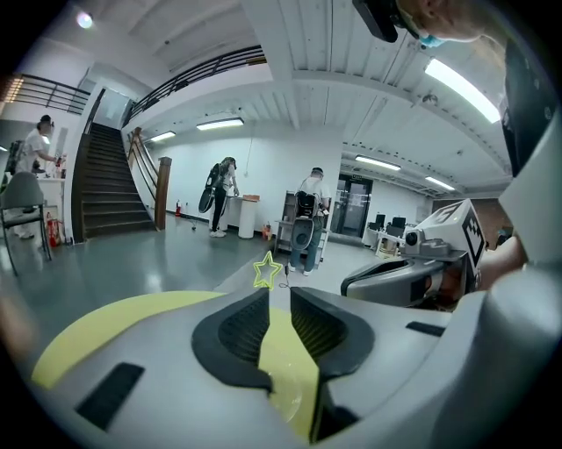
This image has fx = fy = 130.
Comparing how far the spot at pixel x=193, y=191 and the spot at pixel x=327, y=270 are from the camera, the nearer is the spot at pixel x=327, y=270.
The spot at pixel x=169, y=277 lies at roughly 2.9 ft from the camera.
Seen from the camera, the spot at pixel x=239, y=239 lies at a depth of 7.3 ft.
